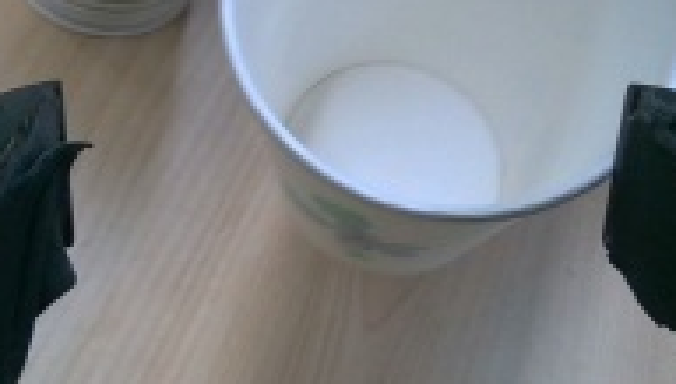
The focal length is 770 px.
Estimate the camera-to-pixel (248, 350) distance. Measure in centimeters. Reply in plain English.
Looks like 24.3 cm.

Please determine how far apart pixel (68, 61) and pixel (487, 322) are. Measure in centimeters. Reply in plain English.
I get 17.7 cm.

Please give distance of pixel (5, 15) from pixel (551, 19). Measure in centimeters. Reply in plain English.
It comes to 20.5 cm.

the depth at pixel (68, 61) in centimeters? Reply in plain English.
Close to 27.3 cm.

